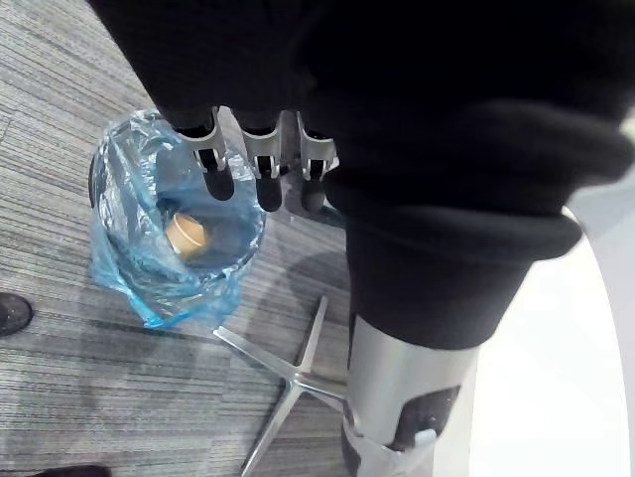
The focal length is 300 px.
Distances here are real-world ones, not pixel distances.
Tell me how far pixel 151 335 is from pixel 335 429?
1.815 ft

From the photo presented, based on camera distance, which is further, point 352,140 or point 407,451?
point 407,451

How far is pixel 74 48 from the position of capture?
52.6cm

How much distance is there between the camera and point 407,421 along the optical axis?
81mm

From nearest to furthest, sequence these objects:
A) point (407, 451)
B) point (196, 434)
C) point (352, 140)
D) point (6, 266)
point (352, 140) → point (407, 451) → point (6, 266) → point (196, 434)

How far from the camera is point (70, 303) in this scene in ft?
1.63

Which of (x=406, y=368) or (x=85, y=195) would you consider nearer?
(x=406, y=368)

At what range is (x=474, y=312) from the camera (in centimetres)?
6.4

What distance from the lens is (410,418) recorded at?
8.1 cm

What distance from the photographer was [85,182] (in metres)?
0.52

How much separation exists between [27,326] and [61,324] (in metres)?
0.04

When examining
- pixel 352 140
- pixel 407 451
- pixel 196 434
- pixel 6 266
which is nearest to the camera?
pixel 352 140

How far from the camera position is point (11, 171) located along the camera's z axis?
461 millimetres

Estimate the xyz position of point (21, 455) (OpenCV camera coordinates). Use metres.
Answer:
(-0.459, 0.312, 0.440)

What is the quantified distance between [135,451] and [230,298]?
1.280ft

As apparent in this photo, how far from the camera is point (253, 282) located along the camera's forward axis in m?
0.71

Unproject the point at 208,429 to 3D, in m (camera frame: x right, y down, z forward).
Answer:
(-0.238, 0.371, 0.617)

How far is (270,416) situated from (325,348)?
21.3 cm

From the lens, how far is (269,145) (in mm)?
142

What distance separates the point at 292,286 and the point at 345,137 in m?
0.72

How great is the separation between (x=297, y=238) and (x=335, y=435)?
551 millimetres

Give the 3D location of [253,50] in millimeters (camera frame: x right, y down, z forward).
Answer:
(-15, -41, 61)
